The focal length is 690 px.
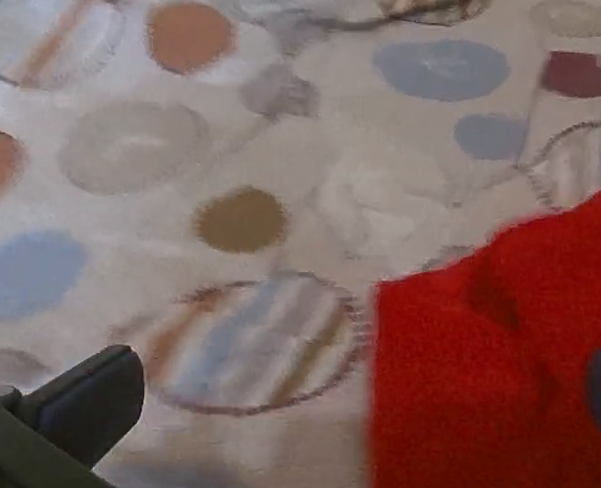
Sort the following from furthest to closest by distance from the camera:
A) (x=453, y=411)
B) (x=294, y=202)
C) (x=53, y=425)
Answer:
1. (x=294, y=202)
2. (x=453, y=411)
3. (x=53, y=425)

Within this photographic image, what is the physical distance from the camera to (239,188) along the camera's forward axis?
29.5 centimetres

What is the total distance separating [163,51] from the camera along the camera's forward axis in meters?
0.37

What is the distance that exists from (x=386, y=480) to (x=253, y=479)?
0.04 m

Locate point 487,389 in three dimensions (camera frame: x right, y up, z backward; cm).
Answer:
(4.9, -3.9, -17.7)

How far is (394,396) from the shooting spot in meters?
0.19

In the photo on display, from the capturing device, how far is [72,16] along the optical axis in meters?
0.36

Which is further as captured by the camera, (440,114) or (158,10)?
(158,10)

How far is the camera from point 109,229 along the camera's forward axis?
0.28 m

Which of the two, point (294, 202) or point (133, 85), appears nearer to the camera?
point (294, 202)

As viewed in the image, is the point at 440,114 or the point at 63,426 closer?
the point at 63,426

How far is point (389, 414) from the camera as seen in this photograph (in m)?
0.19

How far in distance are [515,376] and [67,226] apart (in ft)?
0.64

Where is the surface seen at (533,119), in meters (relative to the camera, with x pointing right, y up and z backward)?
(0.111, 0.059, -0.313)

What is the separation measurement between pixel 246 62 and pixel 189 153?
0.261 ft

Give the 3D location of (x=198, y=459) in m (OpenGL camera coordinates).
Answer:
(-0.031, -0.065, -0.199)

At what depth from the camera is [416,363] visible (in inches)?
7.60

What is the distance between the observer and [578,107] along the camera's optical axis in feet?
1.03

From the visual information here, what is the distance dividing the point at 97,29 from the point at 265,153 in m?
0.13

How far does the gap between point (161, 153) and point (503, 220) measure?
15.8 centimetres

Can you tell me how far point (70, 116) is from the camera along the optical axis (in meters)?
0.34

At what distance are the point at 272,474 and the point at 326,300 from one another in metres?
0.07

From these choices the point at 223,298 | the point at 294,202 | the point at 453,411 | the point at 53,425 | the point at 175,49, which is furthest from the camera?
the point at 175,49
